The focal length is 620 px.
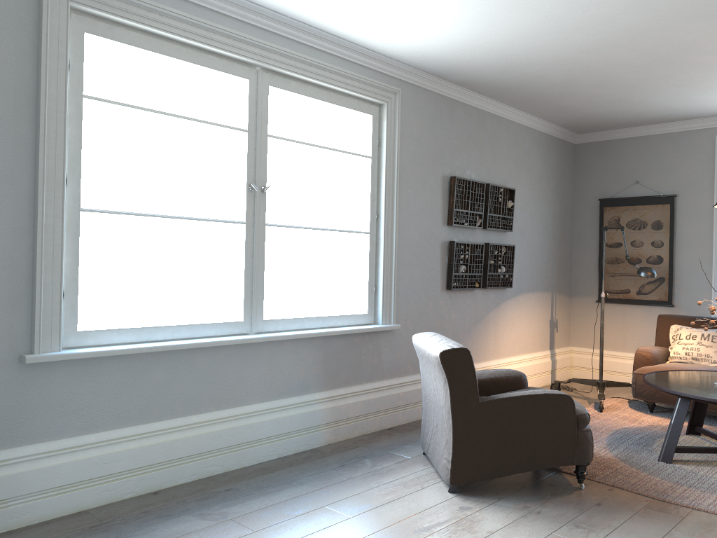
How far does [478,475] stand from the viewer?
3324 millimetres

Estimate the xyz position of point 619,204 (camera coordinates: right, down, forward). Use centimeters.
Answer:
(279, -64, 665)

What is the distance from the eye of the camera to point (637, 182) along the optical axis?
6551mm

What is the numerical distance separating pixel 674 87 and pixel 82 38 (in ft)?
14.7

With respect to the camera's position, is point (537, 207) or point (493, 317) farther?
point (537, 207)

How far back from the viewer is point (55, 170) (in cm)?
290

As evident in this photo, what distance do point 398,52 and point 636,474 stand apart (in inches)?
125

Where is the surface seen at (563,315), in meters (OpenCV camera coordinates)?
(2.28, 0.56, 6.91)

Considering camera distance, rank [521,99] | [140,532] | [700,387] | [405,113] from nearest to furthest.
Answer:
[140,532] → [700,387] → [405,113] → [521,99]

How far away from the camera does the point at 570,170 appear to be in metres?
6.97

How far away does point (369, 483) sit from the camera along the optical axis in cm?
346

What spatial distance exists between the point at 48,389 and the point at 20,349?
9.3 inches

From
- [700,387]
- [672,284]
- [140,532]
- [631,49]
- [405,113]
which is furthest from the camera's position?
[672,284]

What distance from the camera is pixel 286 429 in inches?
155

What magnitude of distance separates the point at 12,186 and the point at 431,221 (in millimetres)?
3153

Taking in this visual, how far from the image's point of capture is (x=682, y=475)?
3709 mm

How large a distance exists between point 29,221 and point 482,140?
3.94m

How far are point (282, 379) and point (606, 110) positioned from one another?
4059 millimetres

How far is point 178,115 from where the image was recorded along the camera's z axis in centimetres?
343

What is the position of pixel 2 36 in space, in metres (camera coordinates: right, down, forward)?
(-1.57, -1.01, 2.75)

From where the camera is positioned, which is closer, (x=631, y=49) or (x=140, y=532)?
(x=140, y=532)

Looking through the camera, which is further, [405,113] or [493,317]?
[493,317]

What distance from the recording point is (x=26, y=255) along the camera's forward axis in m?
2.83
